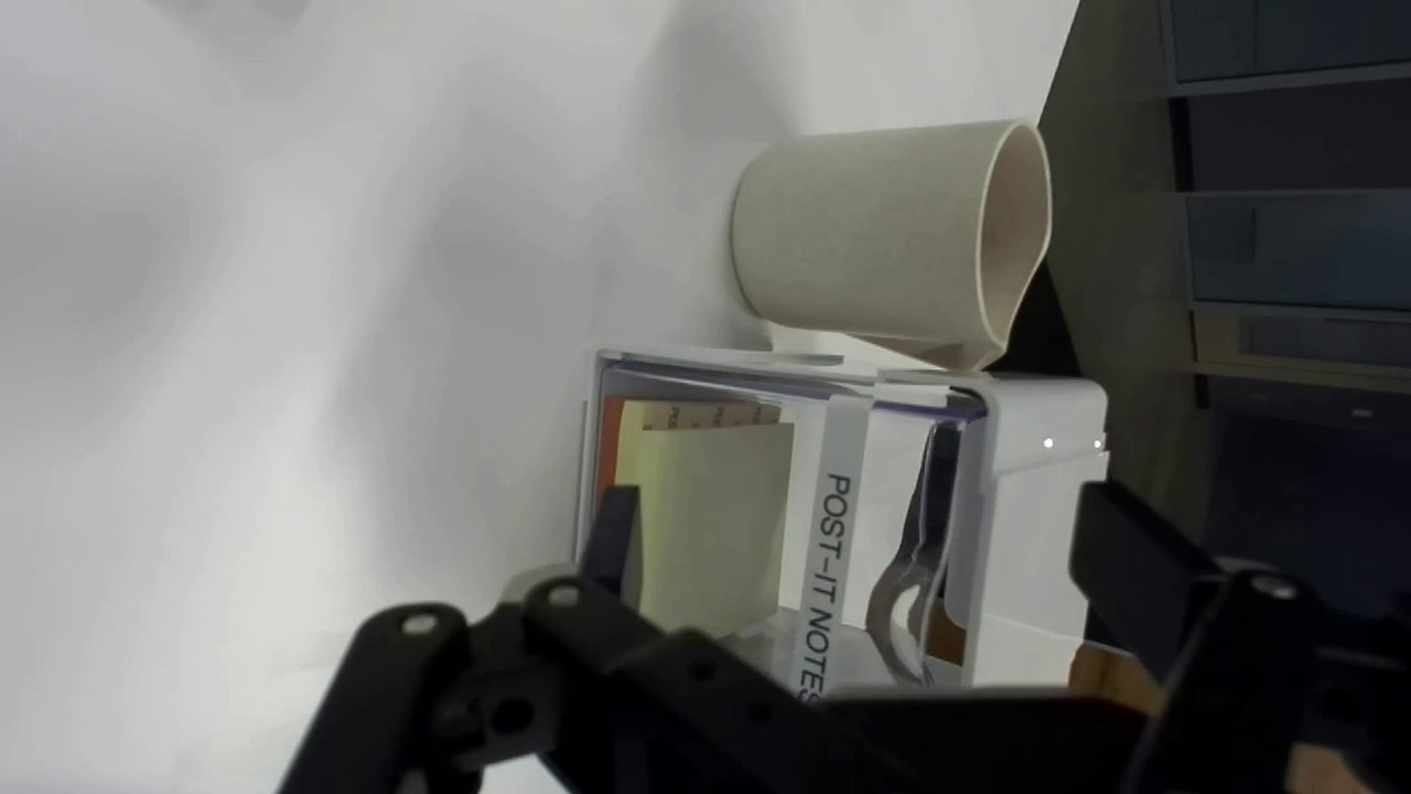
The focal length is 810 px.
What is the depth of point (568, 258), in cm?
25.8
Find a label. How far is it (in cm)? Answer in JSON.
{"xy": [850, 409], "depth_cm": 20.5}
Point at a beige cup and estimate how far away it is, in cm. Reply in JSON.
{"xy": [894, 218], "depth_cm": 27.5}
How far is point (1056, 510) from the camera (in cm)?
23.6
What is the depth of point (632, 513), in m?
0.142
